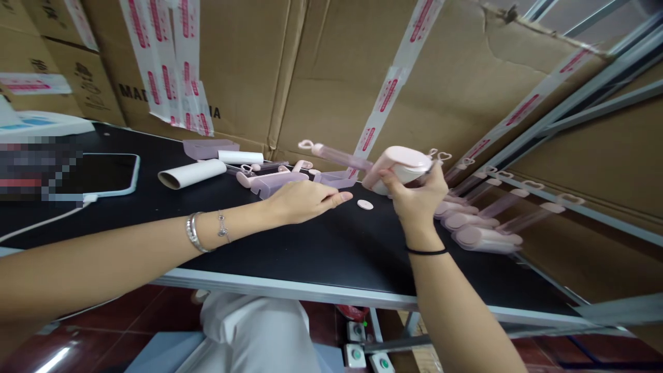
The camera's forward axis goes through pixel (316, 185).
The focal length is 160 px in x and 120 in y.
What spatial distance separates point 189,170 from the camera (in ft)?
0.92

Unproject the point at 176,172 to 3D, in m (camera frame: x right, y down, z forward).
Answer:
(-0.227, -0.027, 0.265)

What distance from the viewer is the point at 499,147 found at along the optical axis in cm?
46.1

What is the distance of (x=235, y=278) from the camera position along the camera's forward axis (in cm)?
17.5

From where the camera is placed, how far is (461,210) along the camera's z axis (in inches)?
16.97

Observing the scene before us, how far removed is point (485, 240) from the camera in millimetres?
324

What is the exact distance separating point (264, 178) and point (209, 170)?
0.360ft

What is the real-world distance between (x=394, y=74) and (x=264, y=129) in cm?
33.8

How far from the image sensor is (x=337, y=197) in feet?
0.71

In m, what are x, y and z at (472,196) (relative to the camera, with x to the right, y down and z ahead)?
(0.416, 0.038, 0.441)

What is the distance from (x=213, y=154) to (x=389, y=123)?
17.45 inches

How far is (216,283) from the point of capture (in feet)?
0.57

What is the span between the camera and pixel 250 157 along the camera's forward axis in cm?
39.8

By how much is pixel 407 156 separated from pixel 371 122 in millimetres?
285

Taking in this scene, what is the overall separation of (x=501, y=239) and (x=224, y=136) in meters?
0.71

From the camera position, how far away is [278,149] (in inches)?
18.82

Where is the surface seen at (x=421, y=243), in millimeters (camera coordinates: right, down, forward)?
(134, 99, 211)
